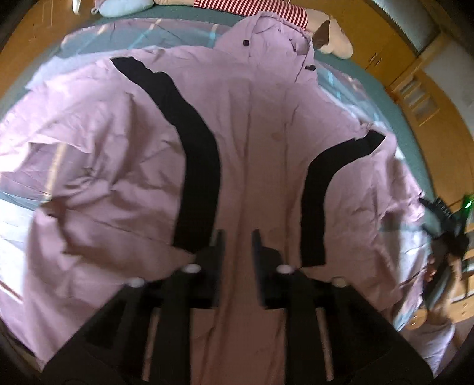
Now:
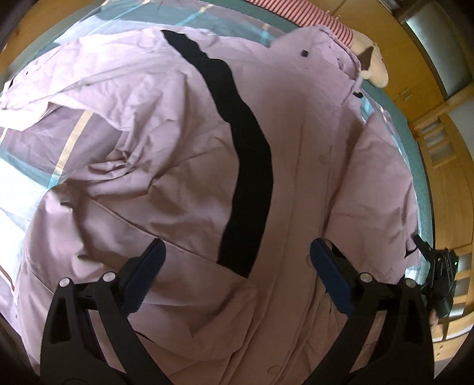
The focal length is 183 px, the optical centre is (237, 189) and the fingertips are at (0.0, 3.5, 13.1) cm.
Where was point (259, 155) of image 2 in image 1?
[205, 147]
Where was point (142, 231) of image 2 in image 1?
[107, 226]
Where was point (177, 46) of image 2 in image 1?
[124, 70]
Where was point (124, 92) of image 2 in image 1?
[84, 121]
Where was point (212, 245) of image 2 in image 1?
[166, 231]
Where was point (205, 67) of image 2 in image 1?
[149, 83]
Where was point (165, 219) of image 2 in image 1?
[125, 214]
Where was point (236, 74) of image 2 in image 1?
[178, 81]
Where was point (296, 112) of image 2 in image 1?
[242, 99]
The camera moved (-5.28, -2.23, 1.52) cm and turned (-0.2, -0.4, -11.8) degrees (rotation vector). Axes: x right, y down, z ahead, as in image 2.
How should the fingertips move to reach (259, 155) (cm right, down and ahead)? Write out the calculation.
In image 1: (205, 147)
Lens distortion: small
With the camera's turn undone = (205, 147) rotated by (0.2, 0.4, 11.8) degrees = (216, 141)
Disparity in x = 216 - 259 = -43 px
Pixels from centre = 216 - 237 = -21 px
Depth = (focal length × move right - pixels from centre × move ahead) / disparity = (183 × (-5.28) - (-21) × 1.52) / (-43) = (-966.24 - (-31.92)) / (-43) = -934.32 / (-43) = 21.7 cm
Right of the camera = (x - centre x) × depth / focal length = (259 - 237) × 21.7 / 183 = 2.6 cm
Down from the camera = (y - centre y) × depth / focal length = (155 - 189) × 21.7 / 183 = -4.0 cm
From the fingertips = (right, down, depth) - fingertips = (2.6, -4.0, 21.7) - (0.0, 3.5, 13.1) = (2.6, -7.5, 8.6) cm
Would closing now pinch that exact spot? no
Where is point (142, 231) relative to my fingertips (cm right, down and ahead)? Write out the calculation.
In image 1: (107, 226)
Lens distortion: too large to triangulate
Depth ≈ 12.0 cm
Right of the camera ≈ -7.1 cm
Down from the camera ≈ 3.1 cm
From the fingertips = (right, down, depth) - fingertips = (-7.1, 3.1, 12.0) - (0.0, 3.5, 13.1) = (-7.1, -0.4, -1.1) cm
Would closing now pinch that exact spot? no
